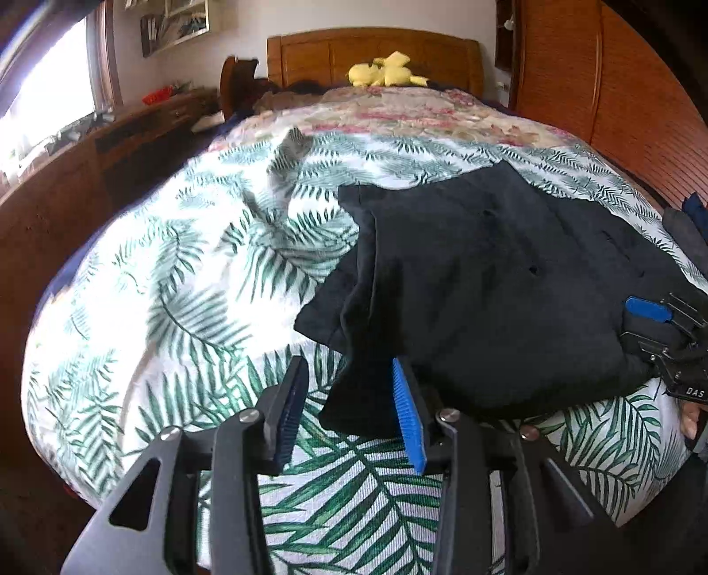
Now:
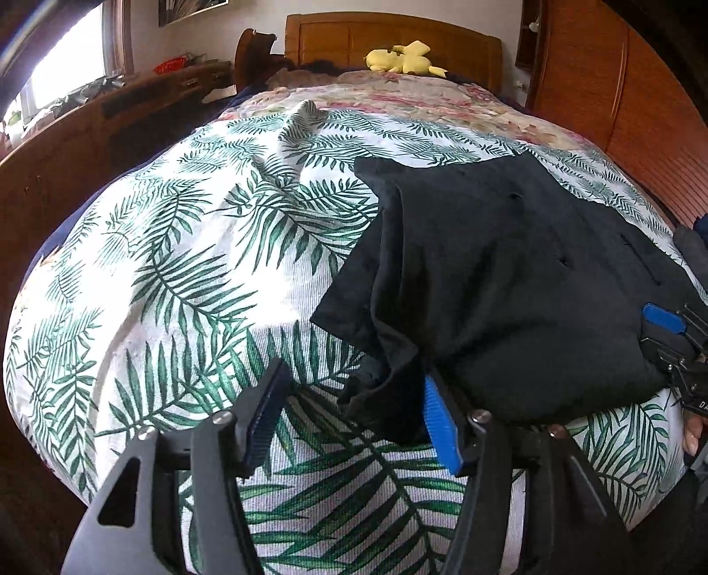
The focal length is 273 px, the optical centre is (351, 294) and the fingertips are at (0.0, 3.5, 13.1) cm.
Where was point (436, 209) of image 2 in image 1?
[412, 231]
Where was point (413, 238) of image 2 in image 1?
[389, 260]
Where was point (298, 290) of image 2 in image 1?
[288, 318]
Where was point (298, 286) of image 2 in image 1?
[288, 315]
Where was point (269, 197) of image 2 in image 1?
[260, 235]
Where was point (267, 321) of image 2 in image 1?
[264, 348]
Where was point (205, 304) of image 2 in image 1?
[211, 337]
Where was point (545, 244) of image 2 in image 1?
[520, 252]
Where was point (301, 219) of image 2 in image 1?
[289, 254]
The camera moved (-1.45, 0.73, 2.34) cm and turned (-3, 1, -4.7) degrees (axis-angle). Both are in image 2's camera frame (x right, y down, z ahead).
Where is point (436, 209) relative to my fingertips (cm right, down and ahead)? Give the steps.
Same point in image 1: (412, 231)
Lens distortion: too large to triangulate
Depth ~ 15.6 cm
Right of the camera ~ 5.2 cm
Down from the camera ~ -5.2 cm
From the fingertips = (right, down, depth) - fingertips = (5.2, -5.2, 15.6) - (0.0, 3.5, 13.1) = (5.2, -8.7, 2.5) cm
Between the fingers? no
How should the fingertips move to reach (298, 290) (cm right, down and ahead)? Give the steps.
Same point in image 1: (288, 318)
Lens distortion: small
Corrected for the turn = (288, 318) rotated by (3, -1, 4.7) degrees = (282, 298)
Parallax in x = 282 - 298 = -16 px
Pixels from centre = 282 - 351 = -69 px
Depth = (focal length * move right - pixels from centre * move ahead) / parallax = (273 * (-1.45) - (-69) * 2.34) / (-16) = (-395.85 - (-161.46)) / (-16) = -234.39 / (-16) = 14.6 cm
Right of the camera = (x - centre x) * depth / focal length = (298 - 351) * 14.6 / 273 = -2.8 cm
Down from the camera = (y - centre y) * depth / focal length = (290 - 294) * 14.6 / 273 = -0.2 cm
From the fingertips = (right, down, depth) - fingertips = (-2.8, -0.2, 14.6) - (0.0, 3.5, 13.1) = (-2.8, -3.7, 1.5) cm
Between the fingers? no
